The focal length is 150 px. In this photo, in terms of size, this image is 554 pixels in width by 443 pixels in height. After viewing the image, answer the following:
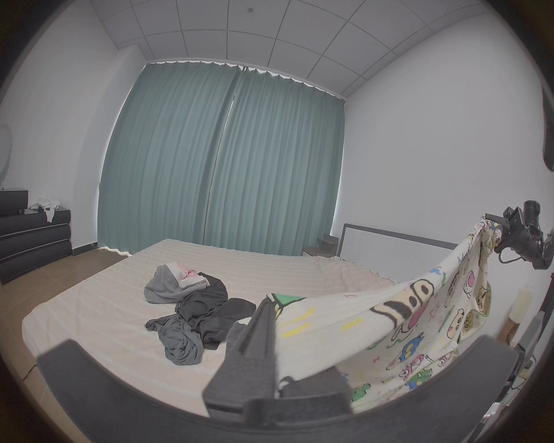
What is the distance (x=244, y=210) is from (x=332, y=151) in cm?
147.6

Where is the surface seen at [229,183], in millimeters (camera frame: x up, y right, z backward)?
(450, -558, -1689)

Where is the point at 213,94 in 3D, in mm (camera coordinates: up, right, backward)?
(1645, -816, -1485)

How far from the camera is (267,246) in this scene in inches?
74.27

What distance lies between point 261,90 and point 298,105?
55.8 cm

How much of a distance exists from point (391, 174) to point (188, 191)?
2156 millimetres

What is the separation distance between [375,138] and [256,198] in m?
1.563

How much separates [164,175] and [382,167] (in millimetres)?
2428

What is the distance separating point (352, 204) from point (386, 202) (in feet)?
1.656

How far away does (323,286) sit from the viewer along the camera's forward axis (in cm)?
93.6

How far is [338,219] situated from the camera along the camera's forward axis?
193.1cm

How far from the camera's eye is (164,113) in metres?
1.368

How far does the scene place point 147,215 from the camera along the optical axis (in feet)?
4.900

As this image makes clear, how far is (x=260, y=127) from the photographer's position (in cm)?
169.8

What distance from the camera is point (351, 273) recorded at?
1.009 metres

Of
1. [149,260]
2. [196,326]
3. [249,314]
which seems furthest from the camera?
[149,260]

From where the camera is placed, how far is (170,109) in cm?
137.9

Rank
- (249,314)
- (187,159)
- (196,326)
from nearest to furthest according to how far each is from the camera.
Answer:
(196,326) < (249,314) < (187,159)

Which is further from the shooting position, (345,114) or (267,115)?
(345,114)

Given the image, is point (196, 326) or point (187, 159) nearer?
point (196, 326)

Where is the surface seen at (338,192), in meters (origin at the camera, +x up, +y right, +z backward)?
(0.404, 0.879, -1.996)

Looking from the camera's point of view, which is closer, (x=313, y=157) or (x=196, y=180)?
(x=196, y=180)

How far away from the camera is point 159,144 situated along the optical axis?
1.422 m
